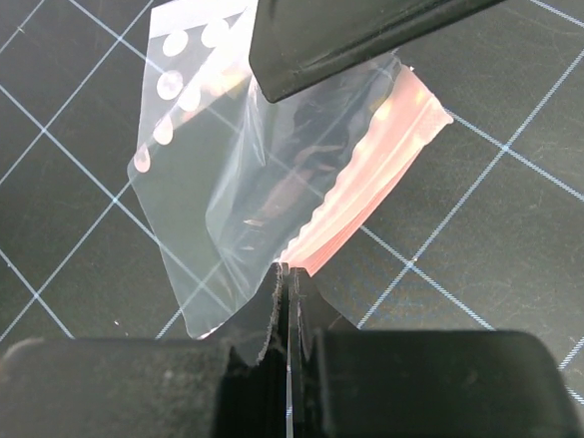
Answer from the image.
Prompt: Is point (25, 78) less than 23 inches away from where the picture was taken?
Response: yes

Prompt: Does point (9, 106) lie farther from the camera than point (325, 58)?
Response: yes

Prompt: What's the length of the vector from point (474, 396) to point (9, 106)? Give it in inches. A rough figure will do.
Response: 18 inches

